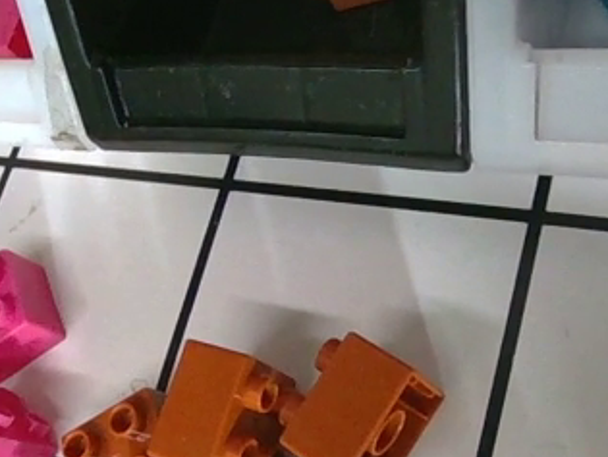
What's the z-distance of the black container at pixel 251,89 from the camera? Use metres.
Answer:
0.209
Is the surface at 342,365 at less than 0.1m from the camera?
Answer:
no
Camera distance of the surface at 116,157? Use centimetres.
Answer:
27.6
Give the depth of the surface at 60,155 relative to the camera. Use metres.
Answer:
0.288
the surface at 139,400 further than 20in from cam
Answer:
no
